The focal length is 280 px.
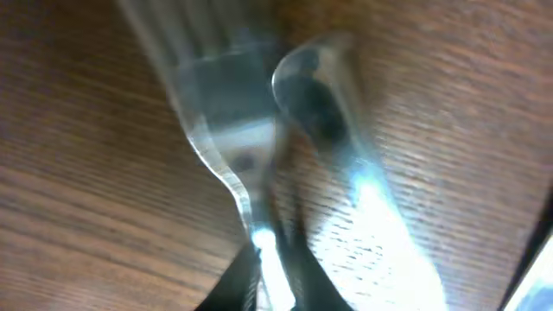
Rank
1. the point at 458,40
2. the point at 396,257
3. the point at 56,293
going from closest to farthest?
the point at 458,40 → the point at 396,257 → the point at 56,293

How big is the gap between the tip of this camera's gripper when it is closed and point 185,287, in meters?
0.04

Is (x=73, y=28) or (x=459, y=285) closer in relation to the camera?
(x=73, y=28)

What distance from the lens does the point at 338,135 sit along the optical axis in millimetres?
74

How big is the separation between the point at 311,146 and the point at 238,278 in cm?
3.8

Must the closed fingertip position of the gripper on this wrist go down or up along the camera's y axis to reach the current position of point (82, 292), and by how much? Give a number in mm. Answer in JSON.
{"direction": "down", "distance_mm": 20}

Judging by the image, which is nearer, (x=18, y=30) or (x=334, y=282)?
(x=18, y=30)

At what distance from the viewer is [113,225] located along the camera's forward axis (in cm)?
9.6

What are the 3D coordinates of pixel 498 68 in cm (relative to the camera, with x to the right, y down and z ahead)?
(5.5, -2.1, 6.8)

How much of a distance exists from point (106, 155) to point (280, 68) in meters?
0.06

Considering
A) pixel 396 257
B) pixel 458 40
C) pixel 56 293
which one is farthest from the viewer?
pixel 56 293

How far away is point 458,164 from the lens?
7.7cm

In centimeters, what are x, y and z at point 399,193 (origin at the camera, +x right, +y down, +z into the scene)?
(3.7, 1.2, 8.3)

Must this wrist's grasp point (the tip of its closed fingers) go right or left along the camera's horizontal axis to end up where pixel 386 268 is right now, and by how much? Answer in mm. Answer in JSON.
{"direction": "right", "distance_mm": 37}

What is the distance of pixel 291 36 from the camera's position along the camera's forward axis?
0.216 ft

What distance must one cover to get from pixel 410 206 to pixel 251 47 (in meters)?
0.06

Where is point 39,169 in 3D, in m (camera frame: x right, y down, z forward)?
(-0.076, 0.005, 0.090)

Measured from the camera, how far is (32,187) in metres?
0.09

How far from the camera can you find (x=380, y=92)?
7.2cm

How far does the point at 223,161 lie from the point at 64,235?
7.0 cm

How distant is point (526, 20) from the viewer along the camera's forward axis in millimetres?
64

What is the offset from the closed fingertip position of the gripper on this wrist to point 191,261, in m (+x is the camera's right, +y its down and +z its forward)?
(-0.029, 0.003, 0.005)

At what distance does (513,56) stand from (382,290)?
3.08 inches

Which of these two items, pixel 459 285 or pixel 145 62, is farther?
pixel 459 285

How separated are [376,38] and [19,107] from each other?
103 millimetres

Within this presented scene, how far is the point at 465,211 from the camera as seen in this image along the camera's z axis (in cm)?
8.3

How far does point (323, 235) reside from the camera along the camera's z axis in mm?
88
